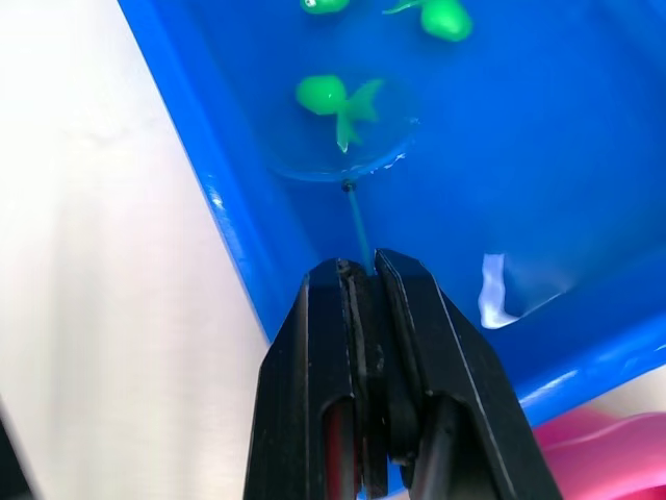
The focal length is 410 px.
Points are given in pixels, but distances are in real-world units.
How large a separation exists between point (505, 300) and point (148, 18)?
15.6 centimetres

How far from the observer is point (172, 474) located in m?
0.177

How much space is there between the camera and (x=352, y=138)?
0.166 m

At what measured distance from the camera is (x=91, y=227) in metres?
0.208

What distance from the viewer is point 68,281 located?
0.672 feet

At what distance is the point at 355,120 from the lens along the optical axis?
0.554ft

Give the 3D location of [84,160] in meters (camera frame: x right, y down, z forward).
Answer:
(-0.132, -0.046, 0.215)

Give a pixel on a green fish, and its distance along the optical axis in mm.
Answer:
(334,101), 167 mm

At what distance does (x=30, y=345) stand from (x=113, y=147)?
0.108m

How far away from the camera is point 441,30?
0.575ft

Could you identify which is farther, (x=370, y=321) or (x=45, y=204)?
(x=45, y=204)

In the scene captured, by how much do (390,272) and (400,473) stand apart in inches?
1.30

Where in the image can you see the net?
[340, 145]

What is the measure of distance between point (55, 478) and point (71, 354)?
0.182ft

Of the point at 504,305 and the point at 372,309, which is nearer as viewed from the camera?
the point at 372,309

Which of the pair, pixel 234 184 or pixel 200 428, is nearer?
pixel 234 184

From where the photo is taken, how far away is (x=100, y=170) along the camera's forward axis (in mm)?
213

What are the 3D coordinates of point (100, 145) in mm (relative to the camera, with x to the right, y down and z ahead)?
(-124, -54, 215)

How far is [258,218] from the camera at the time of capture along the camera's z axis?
0.381 feet
